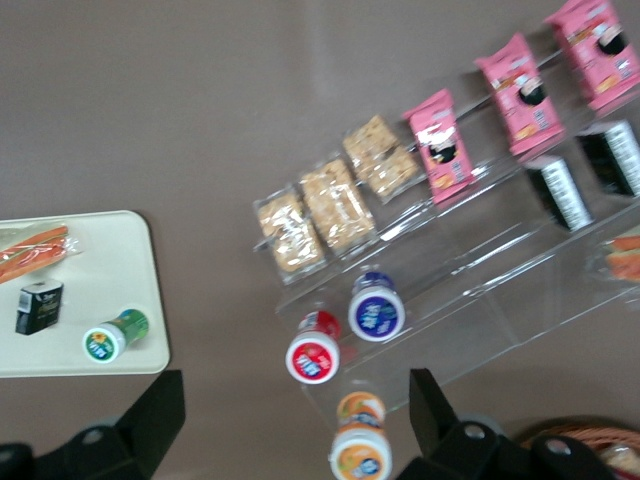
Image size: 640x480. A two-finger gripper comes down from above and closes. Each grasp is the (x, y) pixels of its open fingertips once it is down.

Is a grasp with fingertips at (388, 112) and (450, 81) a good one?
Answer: No

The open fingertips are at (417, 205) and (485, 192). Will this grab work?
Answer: No

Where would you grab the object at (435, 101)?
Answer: [[412, 162], [465, 142]]

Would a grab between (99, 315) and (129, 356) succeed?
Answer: Yes

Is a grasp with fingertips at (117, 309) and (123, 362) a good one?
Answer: Yes

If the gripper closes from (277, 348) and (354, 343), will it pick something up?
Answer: Yes

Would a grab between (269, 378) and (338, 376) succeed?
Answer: No

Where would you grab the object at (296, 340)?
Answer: [[283, 338], [348, 358]]

